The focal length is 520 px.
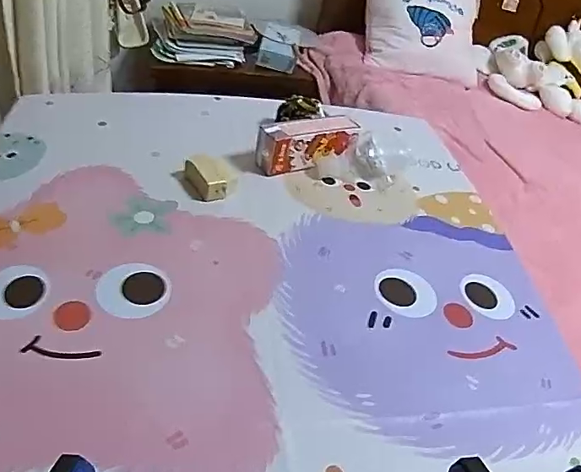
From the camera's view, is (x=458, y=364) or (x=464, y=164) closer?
(x=458, y=364)

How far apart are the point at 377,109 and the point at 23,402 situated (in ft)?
3.772

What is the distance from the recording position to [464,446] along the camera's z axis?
413 millimetres

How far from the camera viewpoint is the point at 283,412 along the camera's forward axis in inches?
16.30

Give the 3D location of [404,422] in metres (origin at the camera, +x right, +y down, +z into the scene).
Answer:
(0.101, 0.159, 0.424)

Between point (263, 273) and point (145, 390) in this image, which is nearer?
point (145, 390)

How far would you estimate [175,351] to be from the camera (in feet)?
1.459

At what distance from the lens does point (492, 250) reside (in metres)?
0.649

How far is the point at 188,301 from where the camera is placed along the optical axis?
49.2cm

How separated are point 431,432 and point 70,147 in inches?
23.05

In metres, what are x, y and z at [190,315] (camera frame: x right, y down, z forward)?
(-0.094, 0.074, 0.479)

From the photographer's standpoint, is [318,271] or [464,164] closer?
[318,271]

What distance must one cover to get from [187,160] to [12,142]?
277 mm

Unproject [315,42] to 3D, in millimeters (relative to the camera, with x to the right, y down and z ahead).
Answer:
(85, -635, 1617)

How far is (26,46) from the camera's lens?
33.02 inches

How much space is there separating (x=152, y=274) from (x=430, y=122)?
1.001 metres

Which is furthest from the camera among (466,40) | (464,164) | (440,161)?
(466,40)

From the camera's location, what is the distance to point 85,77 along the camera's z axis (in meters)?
1.110

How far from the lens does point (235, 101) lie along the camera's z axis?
848 mm

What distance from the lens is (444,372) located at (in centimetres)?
47.3

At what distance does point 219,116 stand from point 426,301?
0.440 metres

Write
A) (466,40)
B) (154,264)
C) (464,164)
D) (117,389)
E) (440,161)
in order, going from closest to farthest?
(117,389) → (154,264) → (440,161) → (464,164) → (466,40)

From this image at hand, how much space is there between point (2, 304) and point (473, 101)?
1466 mm
